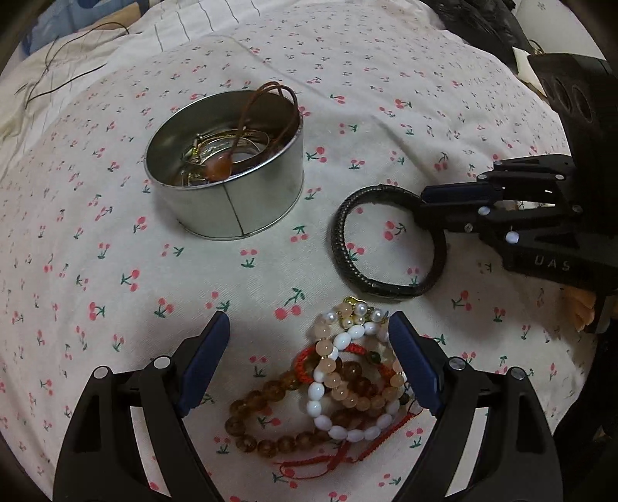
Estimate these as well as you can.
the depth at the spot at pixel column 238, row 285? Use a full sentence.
The camera sees the spot at pixel column 238, row 285 at a depth of 125mm.
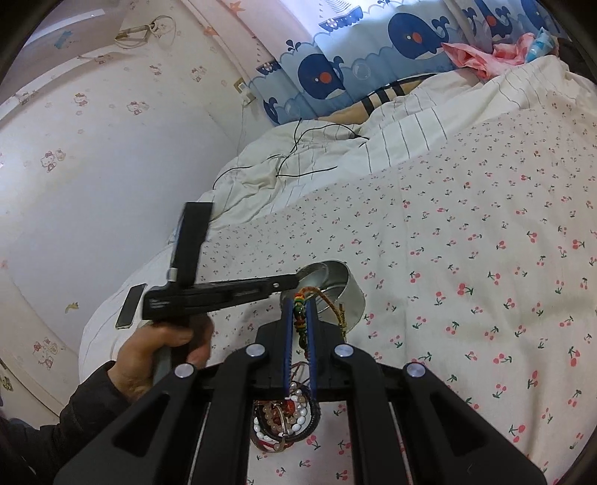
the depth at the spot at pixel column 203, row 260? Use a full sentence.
The camera sees the spot at pixel column 203, row 260 at a depth of 606mm.
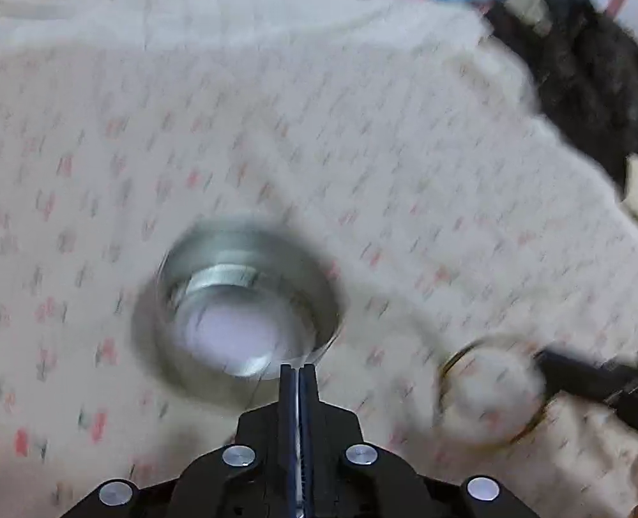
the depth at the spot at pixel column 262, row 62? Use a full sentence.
The camera sees the spot at pixel column 262, row 62 at a depth of 418mm.
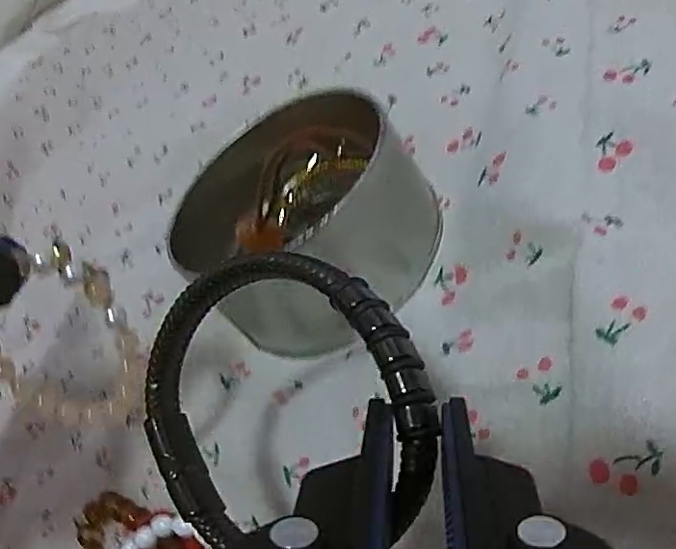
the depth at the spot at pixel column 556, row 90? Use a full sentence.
The camera sees the spot at pixel column 556, row 90 at a depth of 209mm.
